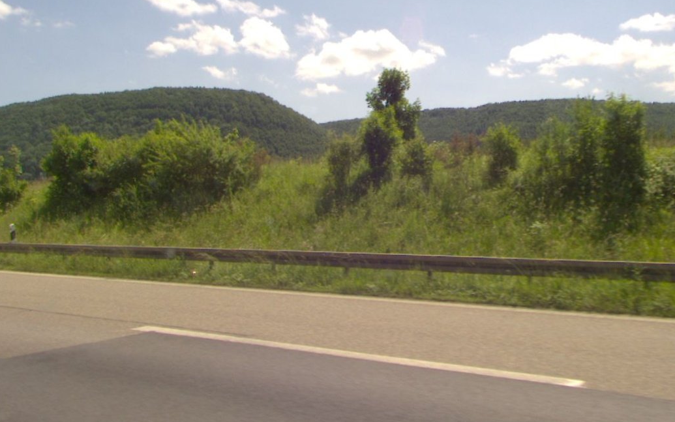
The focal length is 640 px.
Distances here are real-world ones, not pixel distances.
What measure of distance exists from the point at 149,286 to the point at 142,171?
12235mm

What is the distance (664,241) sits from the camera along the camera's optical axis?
1338cm

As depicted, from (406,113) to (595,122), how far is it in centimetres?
1352

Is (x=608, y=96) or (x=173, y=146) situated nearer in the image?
(x=608, y=96)

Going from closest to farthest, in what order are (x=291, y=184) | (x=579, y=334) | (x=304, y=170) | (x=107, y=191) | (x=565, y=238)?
(x=579, y=334) < (x=565, y=238) < (x=291, y=184) < (x=304, y=170) < (x=107, y=191)

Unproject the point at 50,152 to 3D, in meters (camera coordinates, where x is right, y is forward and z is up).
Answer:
(-12.92, 29.54, 2.54)

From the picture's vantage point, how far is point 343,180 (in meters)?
20.4

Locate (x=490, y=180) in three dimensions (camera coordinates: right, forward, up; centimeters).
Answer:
(437, 1809, 83)

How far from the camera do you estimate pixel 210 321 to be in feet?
31.5

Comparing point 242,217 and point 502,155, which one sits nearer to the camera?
point 502,155

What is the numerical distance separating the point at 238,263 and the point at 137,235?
20.7 feet

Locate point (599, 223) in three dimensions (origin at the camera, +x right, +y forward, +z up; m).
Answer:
(5.96, 14.27, -0.27)

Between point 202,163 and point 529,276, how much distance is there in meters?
14.9

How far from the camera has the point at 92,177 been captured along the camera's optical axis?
2769 centimetres

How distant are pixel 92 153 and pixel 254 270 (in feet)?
54.3

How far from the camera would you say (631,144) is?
15.2 metres

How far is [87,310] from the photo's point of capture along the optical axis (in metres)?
11.0

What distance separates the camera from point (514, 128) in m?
18.3

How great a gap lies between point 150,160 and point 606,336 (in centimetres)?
2063

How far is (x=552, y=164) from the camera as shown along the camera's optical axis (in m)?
16.5

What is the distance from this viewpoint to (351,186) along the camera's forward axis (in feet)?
66.9

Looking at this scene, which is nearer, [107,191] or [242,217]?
[242,217]

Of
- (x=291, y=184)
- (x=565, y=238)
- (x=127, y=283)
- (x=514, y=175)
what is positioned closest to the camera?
(x=565, y=238)
